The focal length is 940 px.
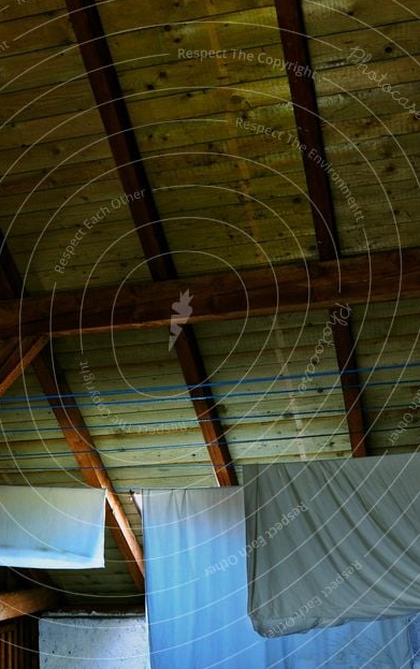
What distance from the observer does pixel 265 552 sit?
537 cm

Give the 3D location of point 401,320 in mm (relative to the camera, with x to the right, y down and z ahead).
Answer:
(1187, -86, 5856)

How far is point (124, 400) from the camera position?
6629 millimetres

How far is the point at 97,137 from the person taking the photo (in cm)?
545

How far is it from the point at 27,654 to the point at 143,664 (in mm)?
1110

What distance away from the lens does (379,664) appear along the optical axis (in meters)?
6.75

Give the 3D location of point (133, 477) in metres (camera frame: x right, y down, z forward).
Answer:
(-0.59, 1.10, 7.17)

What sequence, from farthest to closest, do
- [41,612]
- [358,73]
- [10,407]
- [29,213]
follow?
[41,612]
[10,407]
[29,213]
[358,73]

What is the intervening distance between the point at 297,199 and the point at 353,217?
34 cm

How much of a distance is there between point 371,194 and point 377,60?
772 millimetres

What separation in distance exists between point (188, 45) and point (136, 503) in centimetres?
380

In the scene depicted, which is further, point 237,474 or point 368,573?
point 237,474

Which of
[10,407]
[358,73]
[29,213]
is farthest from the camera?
[10,407]

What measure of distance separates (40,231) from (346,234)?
1.92m

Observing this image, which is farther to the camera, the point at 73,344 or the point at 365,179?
the point at 73,344

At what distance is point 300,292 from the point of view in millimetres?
5517

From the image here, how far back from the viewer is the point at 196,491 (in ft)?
21.3

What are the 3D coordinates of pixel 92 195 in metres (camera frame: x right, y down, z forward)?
(-0.71, -0.84, 5.69)

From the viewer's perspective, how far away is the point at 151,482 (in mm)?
7167

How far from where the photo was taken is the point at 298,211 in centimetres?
549

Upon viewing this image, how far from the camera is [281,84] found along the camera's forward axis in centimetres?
505

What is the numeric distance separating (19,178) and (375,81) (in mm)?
2188

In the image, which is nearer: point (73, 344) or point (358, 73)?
point (358, 73)
